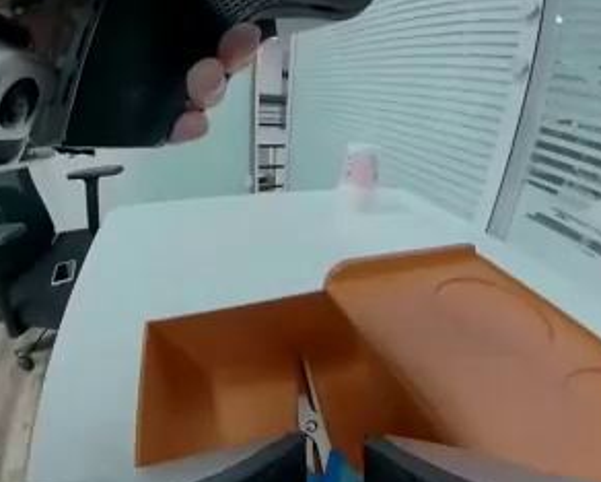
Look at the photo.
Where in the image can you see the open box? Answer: column 202, row 371
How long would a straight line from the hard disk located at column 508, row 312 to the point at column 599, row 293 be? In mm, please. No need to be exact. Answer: I'd need a view that shows the hard disk, and this one doesn't.
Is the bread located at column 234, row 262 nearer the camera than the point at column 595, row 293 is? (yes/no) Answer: The camera can't see the bread from here.
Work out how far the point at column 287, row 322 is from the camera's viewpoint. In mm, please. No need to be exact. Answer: Roughly 194mm from the viewpoint.
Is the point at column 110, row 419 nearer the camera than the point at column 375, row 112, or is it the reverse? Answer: the point at column 110, row 419
